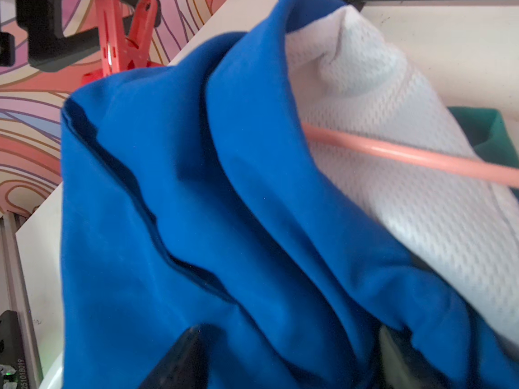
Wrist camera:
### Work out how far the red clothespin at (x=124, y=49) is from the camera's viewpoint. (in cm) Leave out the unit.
16.9

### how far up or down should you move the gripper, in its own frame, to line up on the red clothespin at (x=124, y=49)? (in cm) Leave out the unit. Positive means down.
-6.9

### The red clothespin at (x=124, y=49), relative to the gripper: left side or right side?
left

